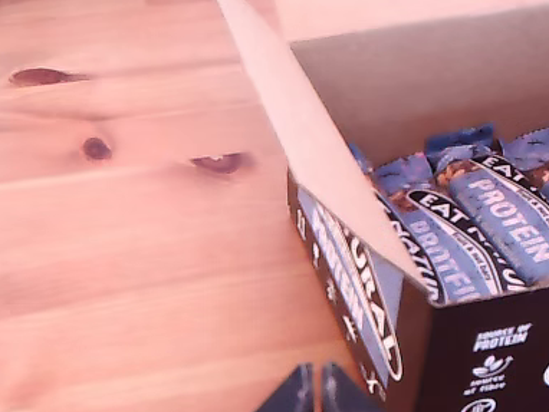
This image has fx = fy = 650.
Operator: Of the spot at pixel (383, 32) and the spot at pixel (122, 211), which lies nearer to the camera?
Robot: Should be the spot at pixel (383, 32).
Operator: farther from camera: the spot at pixel (255, 233) than the spot at pixel (348, 391)? Write 1 for yes and 0 for no.
Robot: 1
Operator: Tell me how far into the scene the spot at pixel (411, 39) sits, measured from the camera. Roughly is fine.
Robot: I'd estimate 27 centimetres.
Operator: For the spot at pixel (16, 398) and the spot at pixel (194, 244), which is farther from the camera?
Robot: The spot at pixel (194, 244) is the more distant one.
